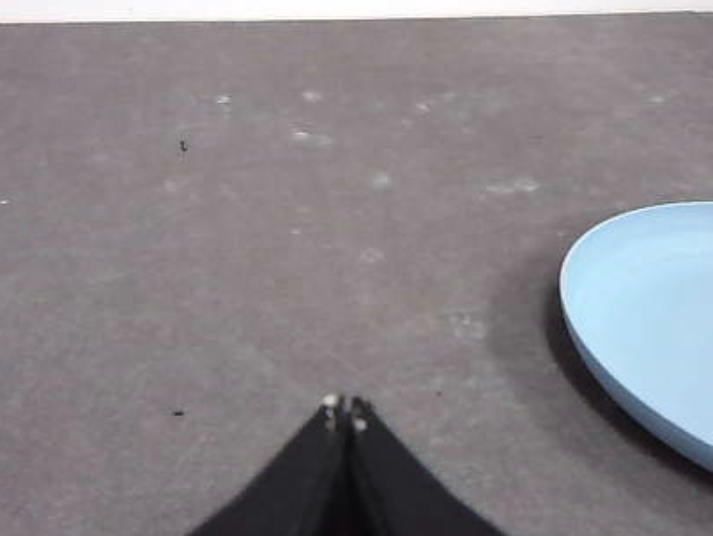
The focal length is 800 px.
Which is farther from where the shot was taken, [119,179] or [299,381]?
[119,179]

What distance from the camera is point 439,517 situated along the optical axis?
91 millimetres

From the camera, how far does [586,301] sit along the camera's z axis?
0.357m

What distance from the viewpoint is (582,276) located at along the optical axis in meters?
0.363

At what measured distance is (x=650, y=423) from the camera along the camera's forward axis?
28.9 cm

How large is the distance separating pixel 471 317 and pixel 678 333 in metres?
0.088

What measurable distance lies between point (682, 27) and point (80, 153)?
0.583 meters

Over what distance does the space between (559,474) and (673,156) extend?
0.309 m

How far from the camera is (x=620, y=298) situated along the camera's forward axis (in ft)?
1.212

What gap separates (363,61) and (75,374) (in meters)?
0.422

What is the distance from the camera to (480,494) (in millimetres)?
277

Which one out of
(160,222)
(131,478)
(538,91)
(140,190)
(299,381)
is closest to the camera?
(131,478)

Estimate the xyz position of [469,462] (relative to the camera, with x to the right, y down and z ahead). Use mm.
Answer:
(41, 70, 290)

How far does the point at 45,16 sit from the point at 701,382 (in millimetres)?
632

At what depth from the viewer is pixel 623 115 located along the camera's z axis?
58.1 centimetres

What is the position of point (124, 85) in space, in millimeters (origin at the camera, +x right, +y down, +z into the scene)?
(-172, -136, 595)

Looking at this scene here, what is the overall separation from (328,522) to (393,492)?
13 millimetres

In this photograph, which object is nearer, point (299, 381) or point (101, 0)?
point (299, 381)

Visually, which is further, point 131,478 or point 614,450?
point 614,450

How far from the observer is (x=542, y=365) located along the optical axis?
33.8 centimetres

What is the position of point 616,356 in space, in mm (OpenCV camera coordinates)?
(108, 37, 336)

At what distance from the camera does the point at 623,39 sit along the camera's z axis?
29.02 inches

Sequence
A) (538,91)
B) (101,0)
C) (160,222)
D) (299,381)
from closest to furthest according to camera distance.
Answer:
(299,381)
(160,222)
(538,91)
(101,0)
